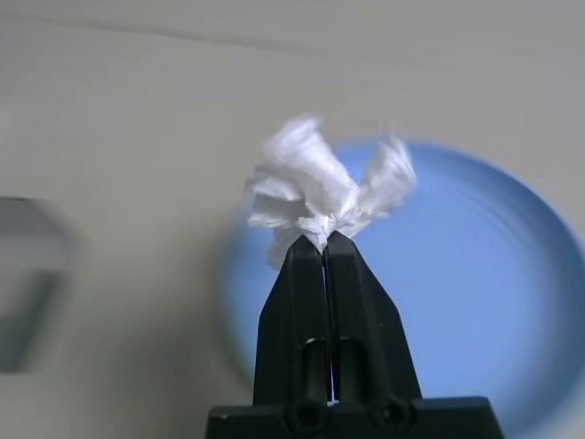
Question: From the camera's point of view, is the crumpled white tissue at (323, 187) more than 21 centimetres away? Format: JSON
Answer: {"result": false}

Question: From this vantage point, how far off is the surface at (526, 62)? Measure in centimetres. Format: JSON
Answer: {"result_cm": 41.0}

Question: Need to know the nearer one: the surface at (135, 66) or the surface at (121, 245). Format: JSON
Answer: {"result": "surface at (121, 245)"}

